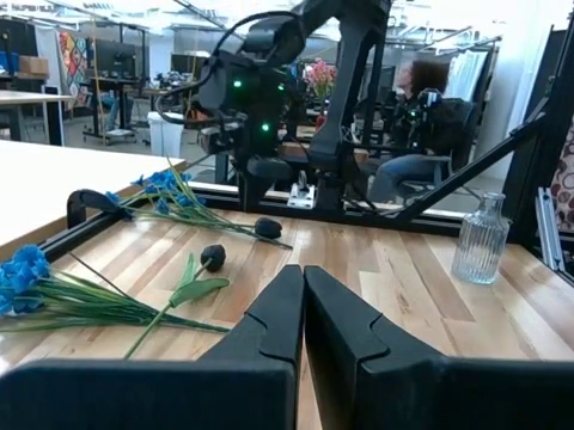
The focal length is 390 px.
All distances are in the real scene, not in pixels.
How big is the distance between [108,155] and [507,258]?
3.579 ft

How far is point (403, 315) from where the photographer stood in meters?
0.462

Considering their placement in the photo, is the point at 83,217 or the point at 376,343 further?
the point at 83,217

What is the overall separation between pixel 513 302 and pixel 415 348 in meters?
0.541

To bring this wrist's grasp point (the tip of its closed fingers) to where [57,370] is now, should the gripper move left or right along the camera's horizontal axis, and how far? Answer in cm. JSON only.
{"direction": "left", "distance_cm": 2.6}

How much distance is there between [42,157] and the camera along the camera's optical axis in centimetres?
108.4

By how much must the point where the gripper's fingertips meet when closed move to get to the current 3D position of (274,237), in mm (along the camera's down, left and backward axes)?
(17, 27, -534)

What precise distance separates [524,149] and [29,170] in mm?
1090

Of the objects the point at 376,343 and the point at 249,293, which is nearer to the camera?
the point at 376,343

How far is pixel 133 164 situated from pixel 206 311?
78.6 cm

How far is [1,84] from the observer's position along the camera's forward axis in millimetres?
3573

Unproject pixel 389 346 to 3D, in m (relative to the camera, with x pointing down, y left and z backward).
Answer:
(0.021, -0.016, -0.063)

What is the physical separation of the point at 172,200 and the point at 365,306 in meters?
0.682

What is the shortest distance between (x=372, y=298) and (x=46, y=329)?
1.208 ft

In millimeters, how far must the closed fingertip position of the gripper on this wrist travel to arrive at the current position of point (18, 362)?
339

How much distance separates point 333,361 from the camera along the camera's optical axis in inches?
2.94

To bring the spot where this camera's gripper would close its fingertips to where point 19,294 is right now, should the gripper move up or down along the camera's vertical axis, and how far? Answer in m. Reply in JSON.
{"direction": "down", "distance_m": 0.059}

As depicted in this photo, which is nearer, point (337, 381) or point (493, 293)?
point (337, 381)

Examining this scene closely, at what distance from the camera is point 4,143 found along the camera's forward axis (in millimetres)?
1217

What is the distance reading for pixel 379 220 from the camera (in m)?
0.748

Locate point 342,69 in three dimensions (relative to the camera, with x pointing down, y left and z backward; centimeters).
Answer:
(-25.7, -9.8, -69.1)

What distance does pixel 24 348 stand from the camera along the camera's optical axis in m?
0.342

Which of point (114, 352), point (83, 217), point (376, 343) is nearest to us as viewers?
point (376, 343)

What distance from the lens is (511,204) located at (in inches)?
28.93

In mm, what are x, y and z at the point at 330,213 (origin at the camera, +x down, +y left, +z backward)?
(-3, -84, -757)

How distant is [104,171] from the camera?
3.232 ft

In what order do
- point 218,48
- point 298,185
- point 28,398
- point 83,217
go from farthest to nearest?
1. point 298,185
2. point 83,217
3. point 218,48
4. point 28,398
